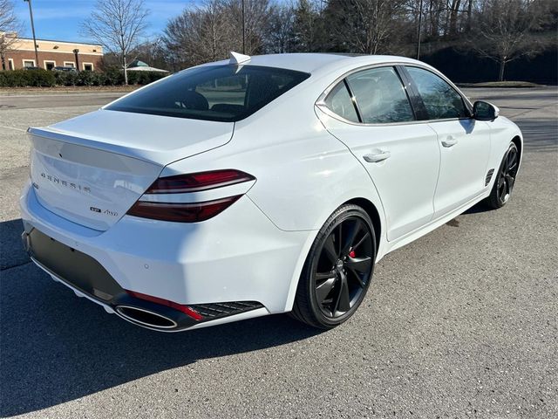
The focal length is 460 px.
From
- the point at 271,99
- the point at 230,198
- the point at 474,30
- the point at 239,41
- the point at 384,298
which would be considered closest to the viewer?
the point at 230,198

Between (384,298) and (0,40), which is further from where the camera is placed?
(0,40)

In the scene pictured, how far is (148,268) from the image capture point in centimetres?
206

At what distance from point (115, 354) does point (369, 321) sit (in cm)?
156

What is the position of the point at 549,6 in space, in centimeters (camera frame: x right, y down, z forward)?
(2619, -1961, 4412)

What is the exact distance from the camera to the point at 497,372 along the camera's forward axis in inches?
97.0

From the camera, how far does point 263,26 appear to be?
52.6 meters

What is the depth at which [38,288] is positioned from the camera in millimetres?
3281

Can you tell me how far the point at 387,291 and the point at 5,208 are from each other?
164 inches

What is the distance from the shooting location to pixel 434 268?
12.2ft

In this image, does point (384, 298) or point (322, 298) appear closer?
point (322, 298)

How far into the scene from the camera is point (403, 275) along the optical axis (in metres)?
3.61

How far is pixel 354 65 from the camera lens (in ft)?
10.0

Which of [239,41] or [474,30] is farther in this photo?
[474,30]

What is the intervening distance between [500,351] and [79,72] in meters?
40.9

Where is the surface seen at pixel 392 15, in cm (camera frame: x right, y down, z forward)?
(1059, -1805, 4244)

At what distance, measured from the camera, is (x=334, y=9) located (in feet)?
160

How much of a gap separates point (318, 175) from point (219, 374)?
46.9 inches

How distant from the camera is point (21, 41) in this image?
211 feet

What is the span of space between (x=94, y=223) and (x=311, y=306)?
4.08 feet

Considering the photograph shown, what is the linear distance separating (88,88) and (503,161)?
119 feet

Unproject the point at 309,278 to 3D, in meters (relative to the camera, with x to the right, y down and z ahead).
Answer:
(0.17, 0.38, 2.52)

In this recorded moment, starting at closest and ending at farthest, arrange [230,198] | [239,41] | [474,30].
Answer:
[230,198], [239,41], [474,30]
